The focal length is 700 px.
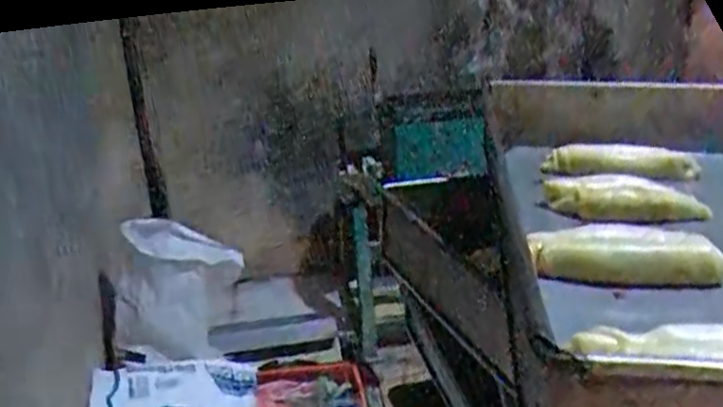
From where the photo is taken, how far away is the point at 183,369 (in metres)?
1.732

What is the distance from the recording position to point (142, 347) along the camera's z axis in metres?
1.650

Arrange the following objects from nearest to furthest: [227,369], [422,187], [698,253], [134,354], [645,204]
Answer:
[698,253] < [645,204] < [422,187] < [134,354] < [227,369]

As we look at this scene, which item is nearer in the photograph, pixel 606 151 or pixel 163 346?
pixel 606 151

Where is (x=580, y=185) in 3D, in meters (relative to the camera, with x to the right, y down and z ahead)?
(0.144, -0.012, 0.457)

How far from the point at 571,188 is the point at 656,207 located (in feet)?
0.180

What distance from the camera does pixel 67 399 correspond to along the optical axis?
139.5 cm

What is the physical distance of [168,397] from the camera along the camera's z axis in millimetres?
1702

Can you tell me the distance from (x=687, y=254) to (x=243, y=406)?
1.651 meters

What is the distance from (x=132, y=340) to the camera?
5.275 ft

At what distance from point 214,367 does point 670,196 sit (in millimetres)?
1530

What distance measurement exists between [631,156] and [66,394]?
1227mm

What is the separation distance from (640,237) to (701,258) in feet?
0.113

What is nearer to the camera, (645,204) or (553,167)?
(645,204)

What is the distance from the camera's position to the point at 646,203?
45.2cm

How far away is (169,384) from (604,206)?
1459 mm

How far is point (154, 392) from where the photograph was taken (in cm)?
167.3

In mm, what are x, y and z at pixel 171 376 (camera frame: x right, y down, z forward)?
(-459, 418, 1687)

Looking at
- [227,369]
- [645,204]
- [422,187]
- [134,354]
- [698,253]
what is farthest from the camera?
[227,369]

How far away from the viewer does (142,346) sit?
165.0cm

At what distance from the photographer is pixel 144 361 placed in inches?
65.00

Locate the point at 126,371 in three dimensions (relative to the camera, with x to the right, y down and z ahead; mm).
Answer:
(-556, 397, 1649)

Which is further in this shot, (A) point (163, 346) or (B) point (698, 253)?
(A) point (163, 346)
